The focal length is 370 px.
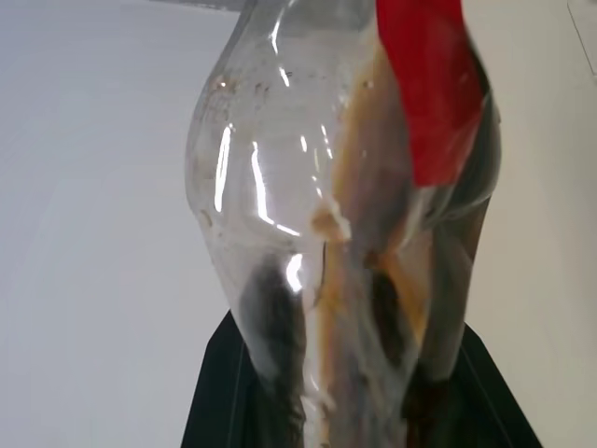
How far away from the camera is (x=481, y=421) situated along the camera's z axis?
6.2 cm

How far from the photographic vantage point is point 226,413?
5.9 cm

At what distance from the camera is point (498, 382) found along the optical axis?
67mm

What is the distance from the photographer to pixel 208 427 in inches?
2.22

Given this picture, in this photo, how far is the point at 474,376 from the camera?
67mm

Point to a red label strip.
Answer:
[423,84]
